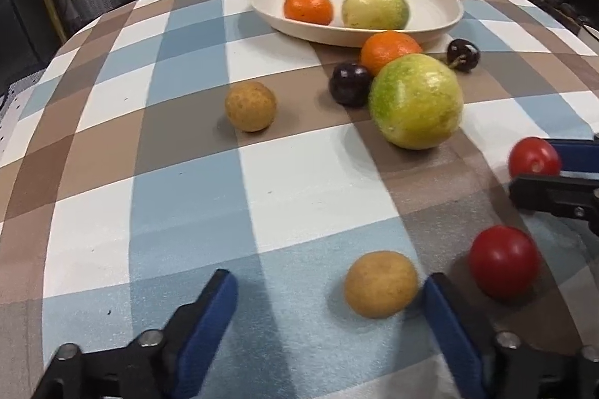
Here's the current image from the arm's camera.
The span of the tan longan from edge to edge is 32 mm.
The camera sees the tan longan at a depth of 120 mm.
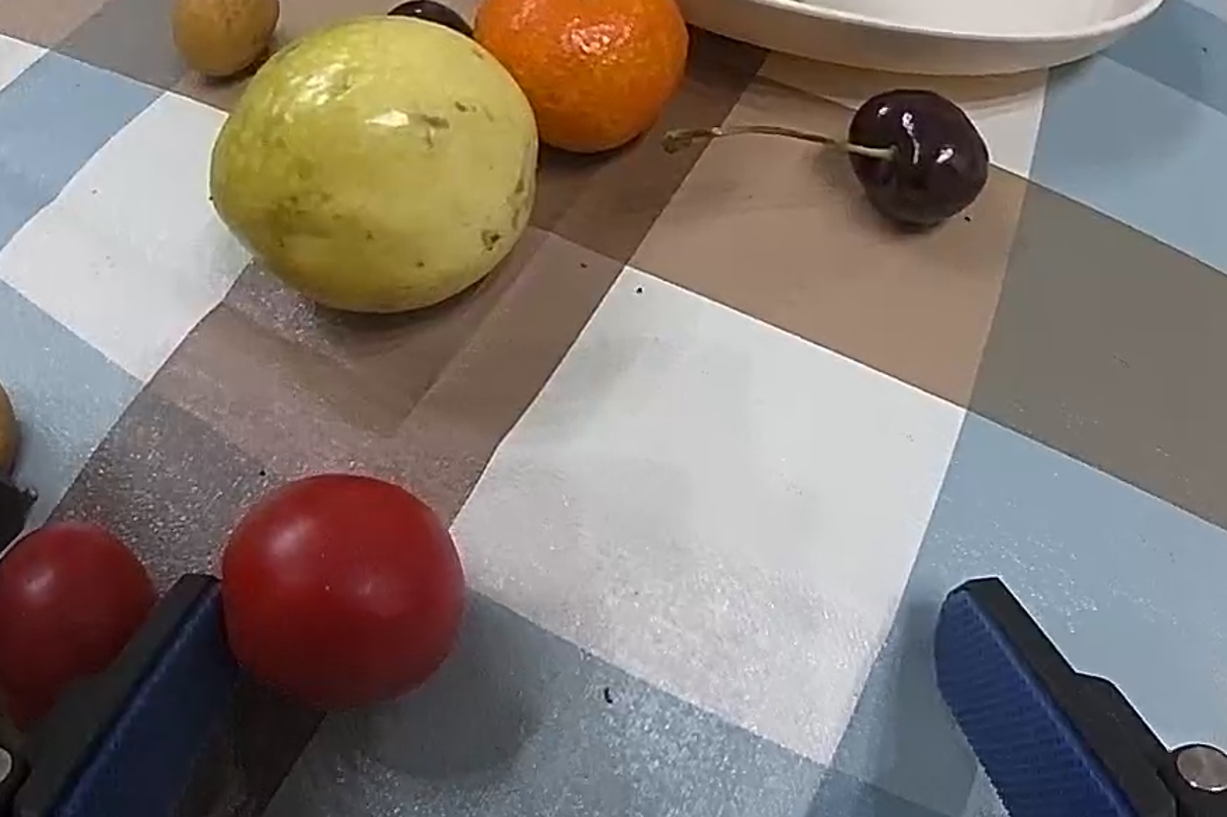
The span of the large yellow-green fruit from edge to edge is 53 mm.
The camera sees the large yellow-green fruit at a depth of 129 mm.
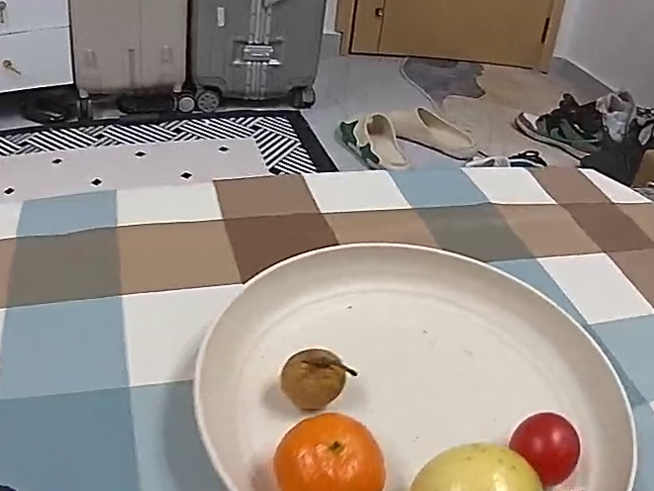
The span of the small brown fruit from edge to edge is 31 mm.
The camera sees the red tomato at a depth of 270 mm.
